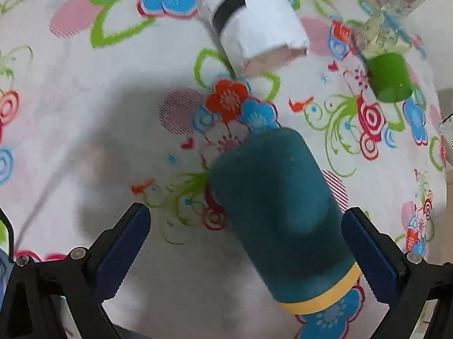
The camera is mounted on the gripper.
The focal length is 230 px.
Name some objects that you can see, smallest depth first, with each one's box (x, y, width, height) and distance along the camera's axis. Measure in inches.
1. teal cylinder: [209, 128, 151, 187], 4.6 in
2. green cup: [367, 53, 46, 50], 8.7 in

